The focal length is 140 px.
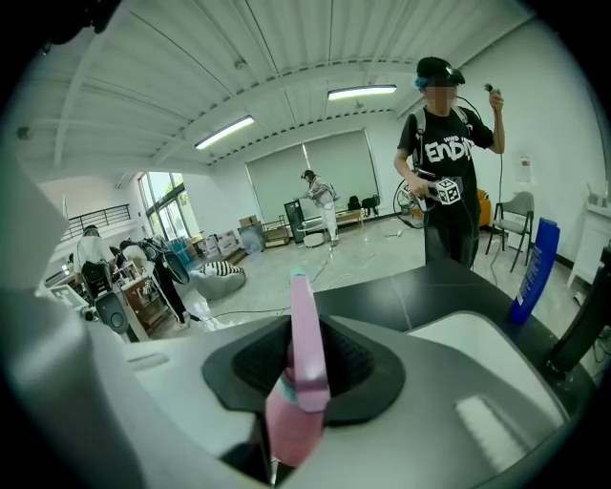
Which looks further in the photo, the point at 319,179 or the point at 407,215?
the point at 407,215

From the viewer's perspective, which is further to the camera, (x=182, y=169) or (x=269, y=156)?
(x=269, y=156)

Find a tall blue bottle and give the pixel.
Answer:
[530, 272]

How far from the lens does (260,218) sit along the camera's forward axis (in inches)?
167.71

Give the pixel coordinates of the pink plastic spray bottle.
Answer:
[301, 382]

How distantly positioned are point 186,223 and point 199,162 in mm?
2790

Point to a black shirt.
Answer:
[444,142]

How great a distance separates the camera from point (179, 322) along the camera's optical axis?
147.2cm

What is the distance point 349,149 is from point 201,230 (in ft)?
17.71

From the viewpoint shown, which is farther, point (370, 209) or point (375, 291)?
point (370, 209)

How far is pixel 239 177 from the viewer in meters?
3.86

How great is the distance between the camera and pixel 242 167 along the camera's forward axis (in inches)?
148.04

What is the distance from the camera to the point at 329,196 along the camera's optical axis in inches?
109.77

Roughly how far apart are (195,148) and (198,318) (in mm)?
3478

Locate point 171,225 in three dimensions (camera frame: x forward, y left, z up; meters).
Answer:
(4.793, 5.673, 0.775)

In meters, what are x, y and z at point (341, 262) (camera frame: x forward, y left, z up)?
(2.187, -0.554, -0.279)

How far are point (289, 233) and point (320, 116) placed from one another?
10.633 ft

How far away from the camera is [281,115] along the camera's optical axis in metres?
2.46

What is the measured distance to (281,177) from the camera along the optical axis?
3.89m

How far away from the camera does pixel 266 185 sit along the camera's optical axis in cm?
399.1
